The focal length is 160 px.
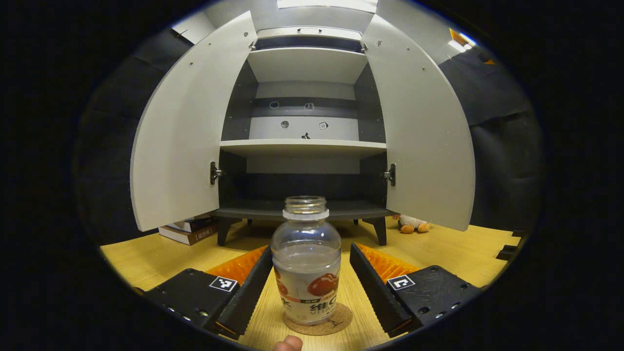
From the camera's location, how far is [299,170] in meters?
0.633

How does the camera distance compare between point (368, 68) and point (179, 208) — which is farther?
point (368, 68)

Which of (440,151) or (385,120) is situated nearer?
(440,151)

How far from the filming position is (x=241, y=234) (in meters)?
0.473

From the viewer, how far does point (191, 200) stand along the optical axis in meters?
0.233

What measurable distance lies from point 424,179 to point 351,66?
1.940 feet

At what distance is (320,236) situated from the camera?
0.112 metres

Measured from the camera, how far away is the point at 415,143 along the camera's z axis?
261 millimetres

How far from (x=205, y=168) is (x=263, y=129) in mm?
400

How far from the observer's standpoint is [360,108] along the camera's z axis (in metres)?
0.576

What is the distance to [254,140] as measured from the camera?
13.73 inches

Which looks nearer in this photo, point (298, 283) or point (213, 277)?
point (213, 277)

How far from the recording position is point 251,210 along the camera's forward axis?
384 mm

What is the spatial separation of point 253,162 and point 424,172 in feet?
1.957

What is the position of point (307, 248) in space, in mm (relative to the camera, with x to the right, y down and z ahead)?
(-3, 61, 107)

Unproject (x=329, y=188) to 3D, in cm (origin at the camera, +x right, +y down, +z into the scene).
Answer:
(7.5, 5.2, 64.4)

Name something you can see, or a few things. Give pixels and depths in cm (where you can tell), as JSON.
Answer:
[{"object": "bottle", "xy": [306, 273], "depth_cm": 9.9}, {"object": "coaster", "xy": [318, 322]}]

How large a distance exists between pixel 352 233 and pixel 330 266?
45.7 centimetres
